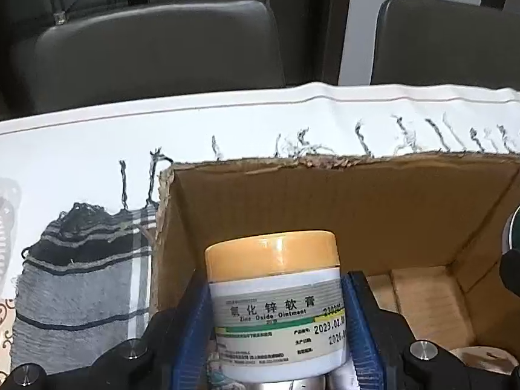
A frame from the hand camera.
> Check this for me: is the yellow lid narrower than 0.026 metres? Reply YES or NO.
YES
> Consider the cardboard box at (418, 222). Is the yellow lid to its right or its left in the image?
left
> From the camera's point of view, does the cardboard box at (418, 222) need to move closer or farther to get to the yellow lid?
closer
